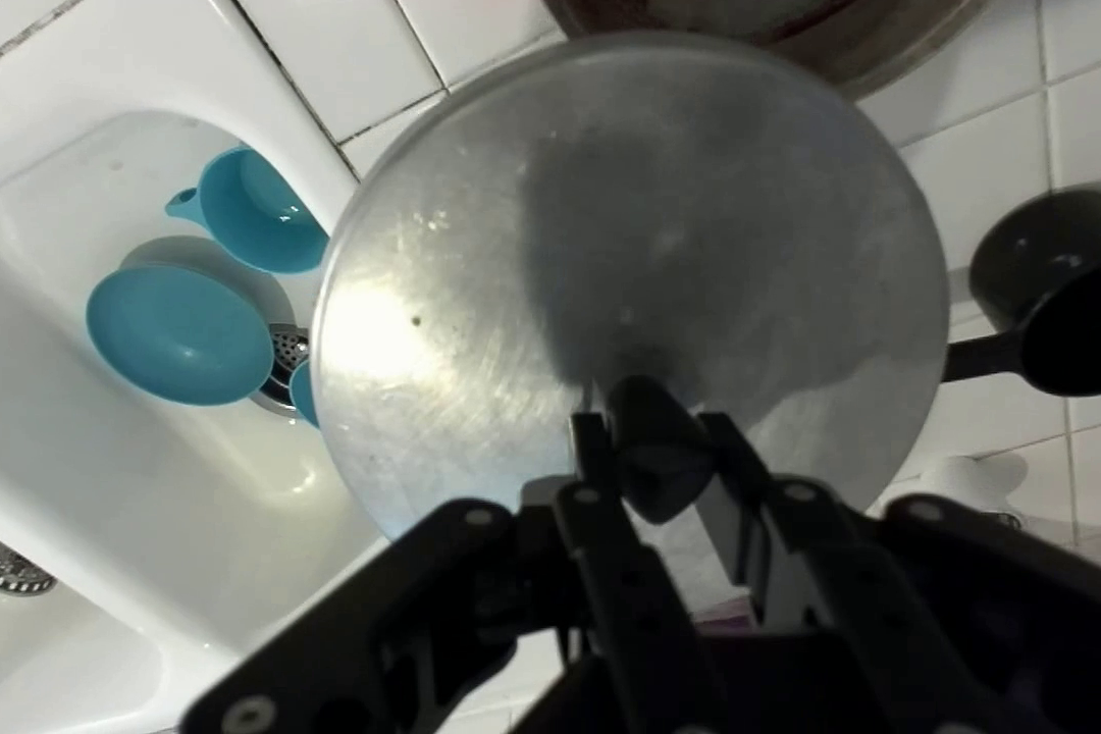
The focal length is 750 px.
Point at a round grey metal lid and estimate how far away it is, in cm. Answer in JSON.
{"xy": [644, 210], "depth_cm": 15.5}
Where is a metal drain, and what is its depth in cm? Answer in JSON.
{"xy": [10, 574], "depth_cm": 83.7}
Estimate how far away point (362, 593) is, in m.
0.101
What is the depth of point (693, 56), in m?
0.140
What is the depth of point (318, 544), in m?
0.732
